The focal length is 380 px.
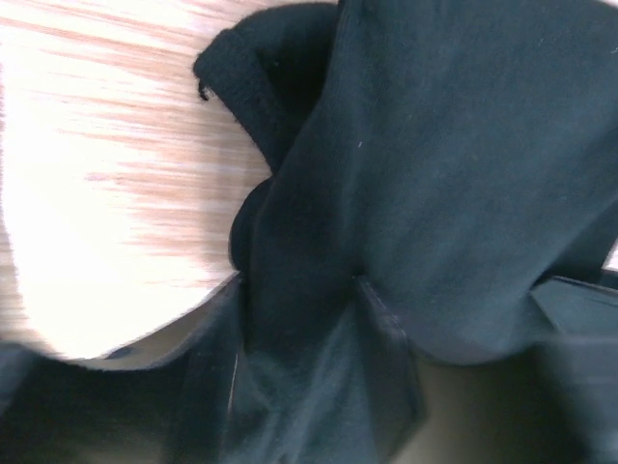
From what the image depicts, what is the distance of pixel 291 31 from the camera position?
0.110 meters

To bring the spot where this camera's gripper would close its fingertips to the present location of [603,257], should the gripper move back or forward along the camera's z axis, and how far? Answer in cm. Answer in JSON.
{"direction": "forward", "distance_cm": 3.4}

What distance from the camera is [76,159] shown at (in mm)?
115

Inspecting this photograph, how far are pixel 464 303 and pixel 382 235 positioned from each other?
58 millimetres

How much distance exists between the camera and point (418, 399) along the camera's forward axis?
6.2 cm

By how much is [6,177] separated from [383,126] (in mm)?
117

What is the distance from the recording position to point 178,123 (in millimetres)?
120

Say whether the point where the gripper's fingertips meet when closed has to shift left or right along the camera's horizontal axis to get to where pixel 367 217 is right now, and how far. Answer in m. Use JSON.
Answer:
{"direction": "right", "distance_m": 0.024}

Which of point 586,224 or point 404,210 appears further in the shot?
point 586,224

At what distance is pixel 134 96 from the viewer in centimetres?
11.3

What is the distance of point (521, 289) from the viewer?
17.6cm

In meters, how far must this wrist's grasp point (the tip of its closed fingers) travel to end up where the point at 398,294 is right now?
0.041

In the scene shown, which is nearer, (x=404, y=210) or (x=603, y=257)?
(x=404, y=210)

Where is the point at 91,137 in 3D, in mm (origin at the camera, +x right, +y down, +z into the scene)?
(-66, -29, 114)

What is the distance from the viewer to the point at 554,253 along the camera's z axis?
0.570 ft

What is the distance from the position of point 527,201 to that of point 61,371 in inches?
6.63

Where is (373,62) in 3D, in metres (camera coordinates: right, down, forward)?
(0.019, -0.051, 0.113)

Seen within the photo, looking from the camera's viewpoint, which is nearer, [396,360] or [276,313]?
[396,360]

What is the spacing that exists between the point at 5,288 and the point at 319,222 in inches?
4.24

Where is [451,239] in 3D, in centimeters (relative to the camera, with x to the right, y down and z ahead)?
(5.7, 0.2, 15.2)

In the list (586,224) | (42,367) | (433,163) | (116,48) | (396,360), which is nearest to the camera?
(42,367)

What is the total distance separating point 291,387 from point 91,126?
117mm

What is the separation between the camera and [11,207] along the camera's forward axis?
0.116 metres

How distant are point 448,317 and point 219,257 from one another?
4.09 inches

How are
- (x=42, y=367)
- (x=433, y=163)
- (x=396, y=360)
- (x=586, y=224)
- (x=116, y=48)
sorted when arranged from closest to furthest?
(x=42, y=367) < (x=396, y=360) < (x=116, y=48) < (x=433, y=163) < (x=586, y=224)

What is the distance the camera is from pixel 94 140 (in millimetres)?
115

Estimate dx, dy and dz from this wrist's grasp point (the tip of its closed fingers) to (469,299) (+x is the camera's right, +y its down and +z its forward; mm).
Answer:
(74, 11, 19)
